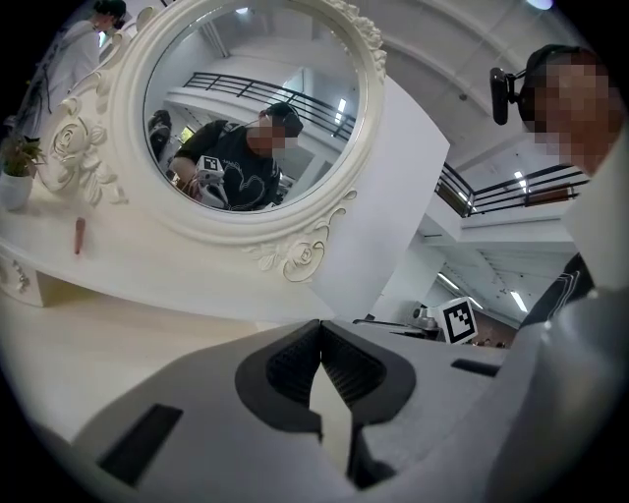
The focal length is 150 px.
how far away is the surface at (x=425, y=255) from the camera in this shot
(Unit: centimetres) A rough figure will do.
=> About 321 cm.
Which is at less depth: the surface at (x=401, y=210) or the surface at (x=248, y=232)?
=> The surface at (x=248, y=232).
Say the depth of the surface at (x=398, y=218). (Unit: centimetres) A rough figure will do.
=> About 67 cm.
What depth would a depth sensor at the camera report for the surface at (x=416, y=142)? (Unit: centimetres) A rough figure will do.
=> About 62 cm.
